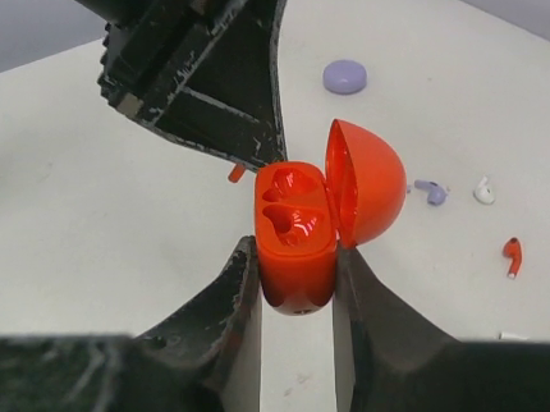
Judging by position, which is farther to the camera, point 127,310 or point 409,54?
point 409,54

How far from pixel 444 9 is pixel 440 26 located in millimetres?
50

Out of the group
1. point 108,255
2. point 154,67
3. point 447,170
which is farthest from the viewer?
point 447,170

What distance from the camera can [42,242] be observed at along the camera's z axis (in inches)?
17.44

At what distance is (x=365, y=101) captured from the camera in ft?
1.770

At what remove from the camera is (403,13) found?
2.193 feet

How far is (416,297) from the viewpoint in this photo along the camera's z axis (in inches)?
14.59

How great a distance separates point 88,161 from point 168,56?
35.4 cm

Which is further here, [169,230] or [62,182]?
[62,182]

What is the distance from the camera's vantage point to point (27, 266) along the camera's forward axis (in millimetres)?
426

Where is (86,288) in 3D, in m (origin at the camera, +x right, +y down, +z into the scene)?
(-0.149, 0.065, 0.406)

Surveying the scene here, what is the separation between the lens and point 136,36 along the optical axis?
17.8cm

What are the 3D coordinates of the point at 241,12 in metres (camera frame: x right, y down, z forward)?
(-0.013, -0.075, 0.190)

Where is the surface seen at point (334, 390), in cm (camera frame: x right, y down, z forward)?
(4.0, 12.2, 33.0)

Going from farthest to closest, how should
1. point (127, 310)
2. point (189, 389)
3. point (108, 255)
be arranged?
point (108, 255) > point (127, 310) > point (189, 389)

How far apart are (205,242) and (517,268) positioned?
252 millimetres

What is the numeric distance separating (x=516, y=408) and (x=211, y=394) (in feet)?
0.128

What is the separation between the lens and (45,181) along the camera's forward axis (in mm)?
497

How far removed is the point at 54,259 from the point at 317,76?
342 mm

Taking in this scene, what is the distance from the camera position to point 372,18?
0.664 metres

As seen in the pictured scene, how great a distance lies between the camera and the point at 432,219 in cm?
42.0

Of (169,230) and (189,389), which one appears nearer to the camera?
(189,389)

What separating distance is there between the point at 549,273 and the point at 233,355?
36.9cm
